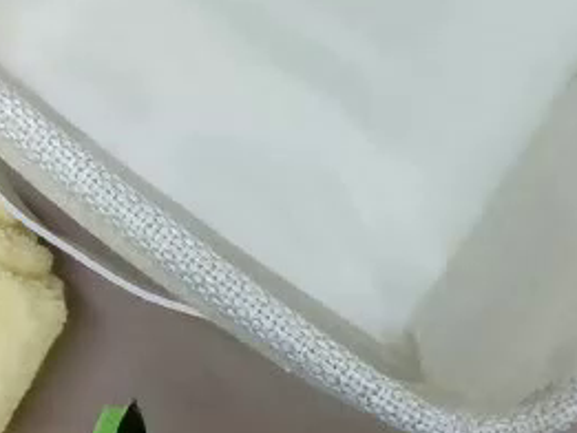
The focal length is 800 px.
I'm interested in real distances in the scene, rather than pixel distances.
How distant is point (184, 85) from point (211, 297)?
5.89 inches

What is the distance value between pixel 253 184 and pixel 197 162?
0.020 metres

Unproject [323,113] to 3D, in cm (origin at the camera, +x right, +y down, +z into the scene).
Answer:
(1.2, -3.4, 26.7)

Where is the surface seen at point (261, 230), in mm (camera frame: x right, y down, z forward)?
(-9, 5, 261)

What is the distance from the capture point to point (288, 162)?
0.867 feet

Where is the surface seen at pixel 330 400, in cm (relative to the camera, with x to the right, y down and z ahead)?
(1.3, 6.0, 25.5)

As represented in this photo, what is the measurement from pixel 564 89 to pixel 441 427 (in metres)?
0.185

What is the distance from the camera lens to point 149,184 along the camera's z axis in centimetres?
26.2

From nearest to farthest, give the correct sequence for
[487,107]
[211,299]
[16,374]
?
[211,299]
[16,374]
[487,107]

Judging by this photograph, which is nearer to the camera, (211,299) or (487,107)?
(211,299)

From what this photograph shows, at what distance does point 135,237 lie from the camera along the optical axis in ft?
0.430

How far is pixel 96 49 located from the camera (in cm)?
26.7

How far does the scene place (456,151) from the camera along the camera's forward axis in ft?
0.875

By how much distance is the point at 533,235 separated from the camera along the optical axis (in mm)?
220

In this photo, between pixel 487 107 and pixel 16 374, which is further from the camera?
pixel 487 107

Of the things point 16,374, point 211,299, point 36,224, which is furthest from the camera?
point 36,224

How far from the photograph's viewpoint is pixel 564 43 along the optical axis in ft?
0.903

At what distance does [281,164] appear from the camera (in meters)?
0.264

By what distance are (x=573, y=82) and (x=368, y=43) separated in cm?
7.5

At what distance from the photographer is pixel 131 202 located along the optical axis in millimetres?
130

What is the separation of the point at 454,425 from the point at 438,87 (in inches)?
6.62

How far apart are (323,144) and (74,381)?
11.4 centimetres

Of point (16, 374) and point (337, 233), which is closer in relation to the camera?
point (16, 374)
